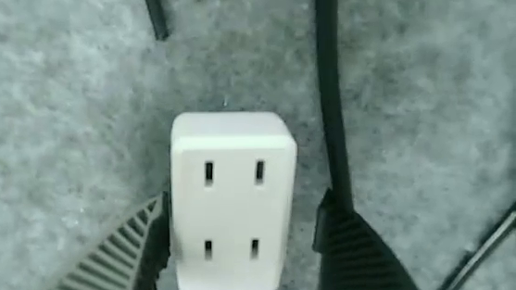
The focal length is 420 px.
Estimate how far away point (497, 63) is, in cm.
12.0
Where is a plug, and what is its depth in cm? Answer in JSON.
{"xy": [232, 159], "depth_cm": 9.7}
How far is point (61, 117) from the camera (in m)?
0.113
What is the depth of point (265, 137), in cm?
9.8
